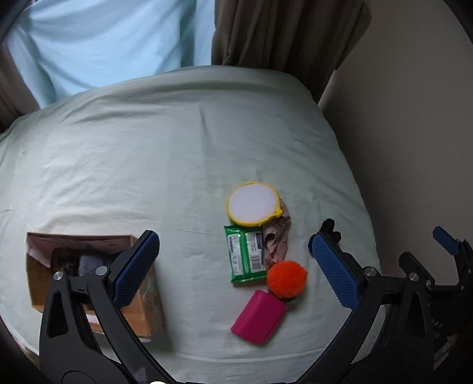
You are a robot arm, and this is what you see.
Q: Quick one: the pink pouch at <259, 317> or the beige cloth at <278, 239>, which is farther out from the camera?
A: The beige cloth is further.
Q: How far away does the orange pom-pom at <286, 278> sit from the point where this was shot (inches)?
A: It's 10.5 inches away.
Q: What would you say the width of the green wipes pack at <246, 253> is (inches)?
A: Something like 2.4 inches.
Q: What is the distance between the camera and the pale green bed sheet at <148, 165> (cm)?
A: About 39.4 centimeters.
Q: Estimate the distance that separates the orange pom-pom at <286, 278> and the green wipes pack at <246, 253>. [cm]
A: Somewhere around 8.4 centimeters.
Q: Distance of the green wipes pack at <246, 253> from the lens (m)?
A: Close to 0.309 meters.
